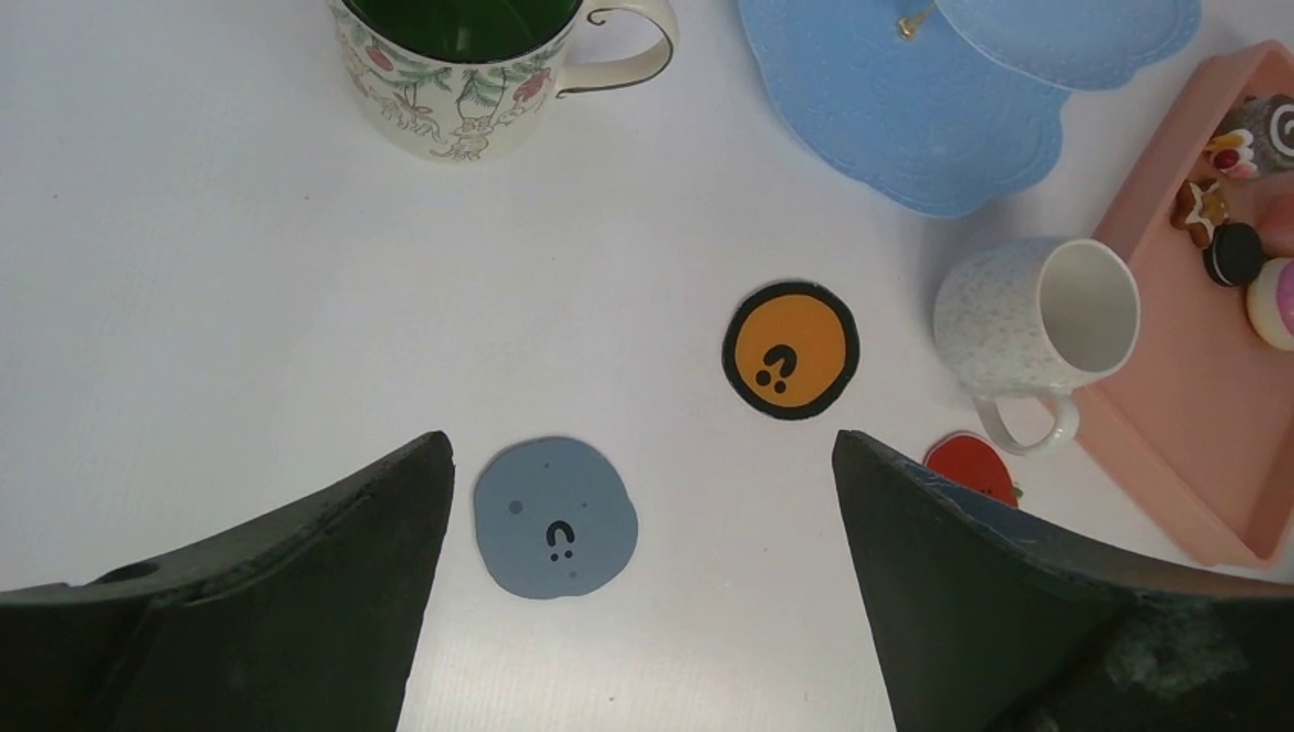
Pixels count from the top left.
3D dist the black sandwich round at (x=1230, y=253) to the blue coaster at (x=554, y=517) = 51.7 cm
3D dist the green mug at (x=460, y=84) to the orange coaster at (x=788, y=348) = 23.3 cm
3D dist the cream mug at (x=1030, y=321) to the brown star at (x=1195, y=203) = 24.4 cm
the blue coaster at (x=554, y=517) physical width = 8.7 cm
